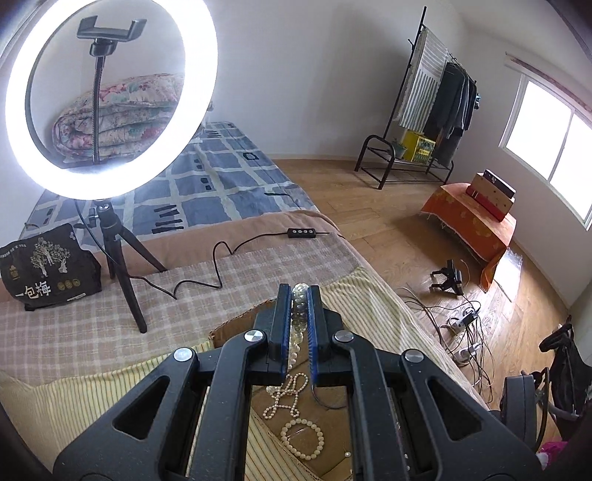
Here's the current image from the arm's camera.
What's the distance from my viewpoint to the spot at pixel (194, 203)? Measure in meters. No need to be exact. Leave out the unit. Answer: 0.58
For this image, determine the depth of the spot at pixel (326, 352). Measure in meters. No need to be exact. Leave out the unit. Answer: 0.07
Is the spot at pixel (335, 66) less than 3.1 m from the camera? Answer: yes
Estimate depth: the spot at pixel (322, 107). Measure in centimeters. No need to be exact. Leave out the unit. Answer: 159
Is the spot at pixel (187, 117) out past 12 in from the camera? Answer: no
